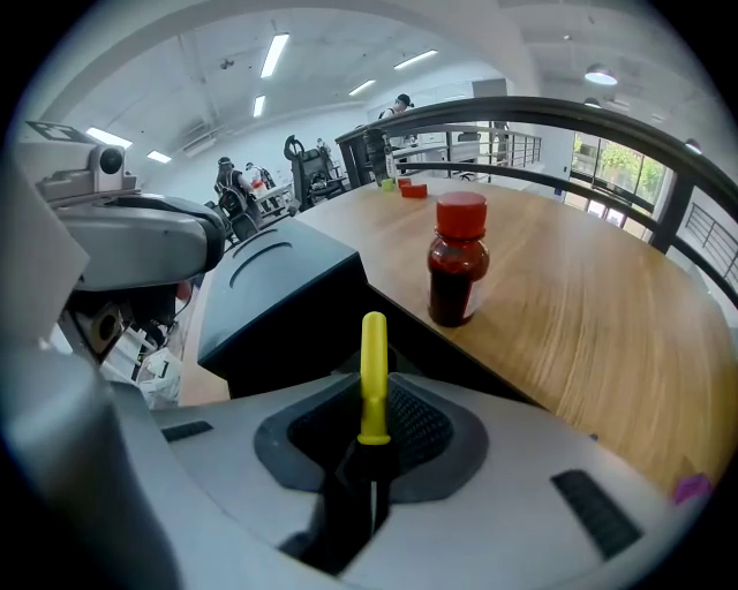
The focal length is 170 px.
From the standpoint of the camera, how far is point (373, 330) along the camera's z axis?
0.125 m

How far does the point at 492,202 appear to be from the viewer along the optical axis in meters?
0.311

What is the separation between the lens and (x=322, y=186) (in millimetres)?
2760

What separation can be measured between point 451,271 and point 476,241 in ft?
0.080

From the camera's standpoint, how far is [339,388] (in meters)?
0.083

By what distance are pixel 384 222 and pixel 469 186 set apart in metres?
0.307

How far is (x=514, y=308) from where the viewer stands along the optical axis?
141mm

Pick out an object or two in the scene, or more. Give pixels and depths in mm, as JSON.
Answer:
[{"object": "yellow handle", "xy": [371, 355], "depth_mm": 116}, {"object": "black container", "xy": [286, 304], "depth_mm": 115}, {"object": "red cap", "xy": [461, 216], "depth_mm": 85}]

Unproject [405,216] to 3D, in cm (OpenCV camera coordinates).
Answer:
(6.3, -14.9, 33.7)

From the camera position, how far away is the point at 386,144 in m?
0.464

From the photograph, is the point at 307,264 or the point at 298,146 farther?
the point at 298,146

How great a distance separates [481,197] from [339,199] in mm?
584

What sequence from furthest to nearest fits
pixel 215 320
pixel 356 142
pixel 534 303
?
pixel 356 142 → pixel 534 303 → pixel 215 320

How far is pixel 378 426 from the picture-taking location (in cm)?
9.0

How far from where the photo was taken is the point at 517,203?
0.956 ft

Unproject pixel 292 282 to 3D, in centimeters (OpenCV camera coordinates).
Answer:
(-6.3, -0.5, 12.6)

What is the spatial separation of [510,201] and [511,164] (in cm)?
445.9

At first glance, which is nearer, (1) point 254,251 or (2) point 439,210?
(2) point 439,210
